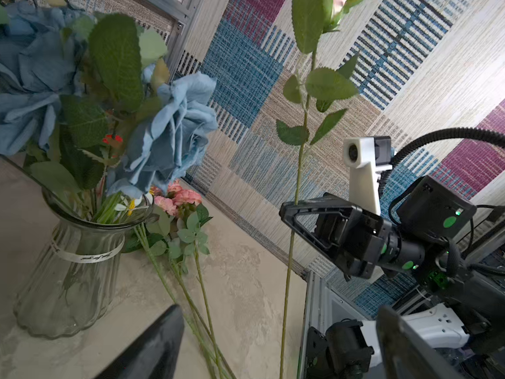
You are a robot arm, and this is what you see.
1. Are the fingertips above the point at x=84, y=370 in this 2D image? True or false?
True.
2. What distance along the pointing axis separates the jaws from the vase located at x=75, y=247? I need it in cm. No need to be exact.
12 centimeters.
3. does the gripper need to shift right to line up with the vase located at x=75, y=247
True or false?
False.
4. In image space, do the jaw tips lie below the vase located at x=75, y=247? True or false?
True.
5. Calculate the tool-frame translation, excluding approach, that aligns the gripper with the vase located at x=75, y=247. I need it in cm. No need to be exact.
Left: 22 centimeters; down: 7 centimeters.
